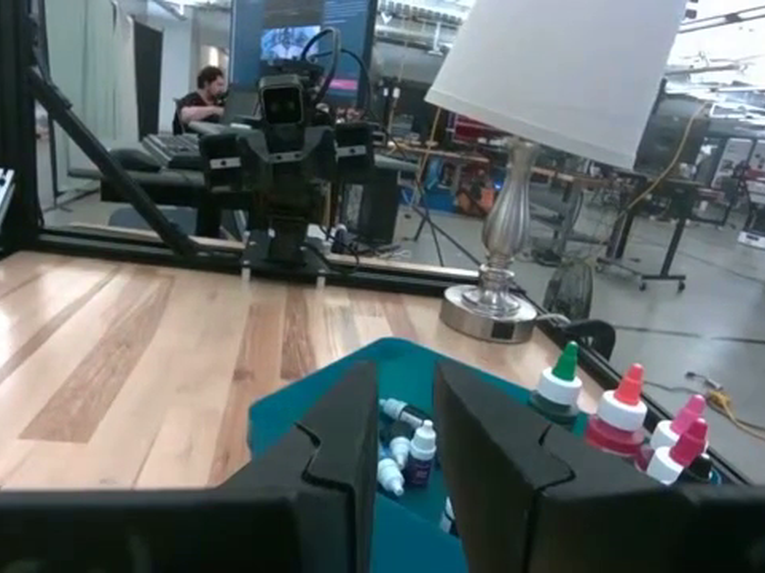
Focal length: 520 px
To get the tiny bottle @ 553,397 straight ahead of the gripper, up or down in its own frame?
down
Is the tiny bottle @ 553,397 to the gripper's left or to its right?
right
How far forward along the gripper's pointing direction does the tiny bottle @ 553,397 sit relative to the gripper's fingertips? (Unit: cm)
20.4cm
